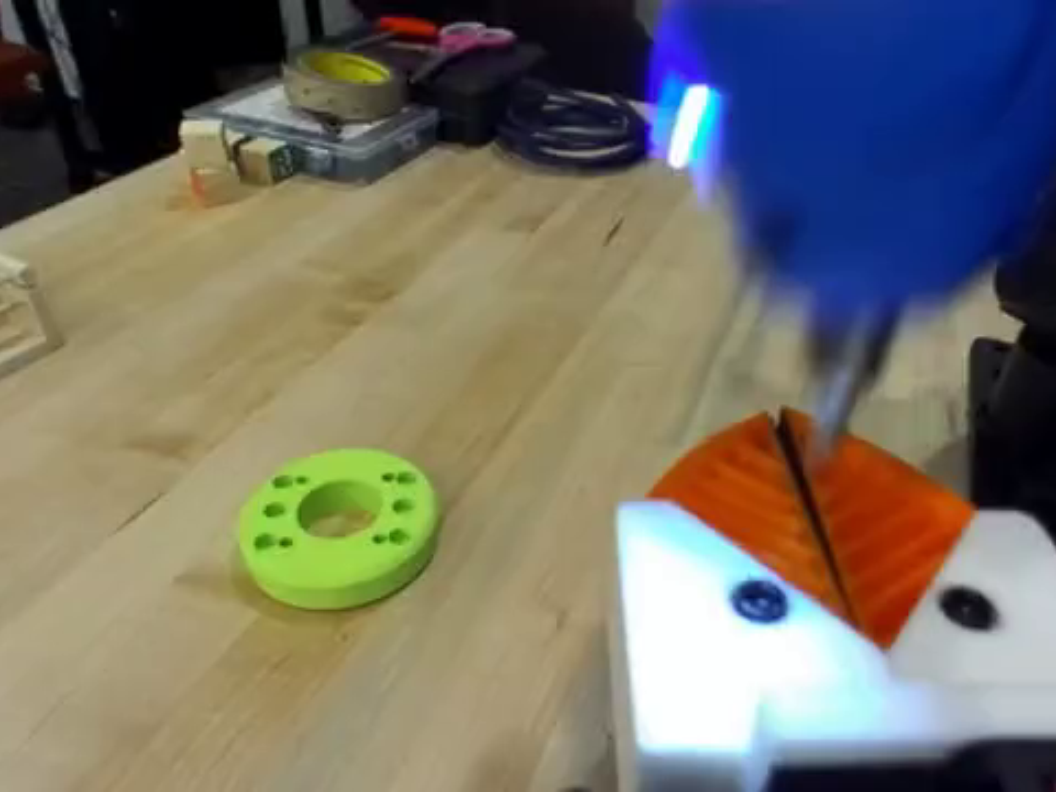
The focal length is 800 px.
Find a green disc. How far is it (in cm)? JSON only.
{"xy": [355, 493], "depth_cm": 38.5}
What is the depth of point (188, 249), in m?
0.594
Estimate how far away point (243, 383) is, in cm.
46.9
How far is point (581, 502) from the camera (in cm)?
40.7
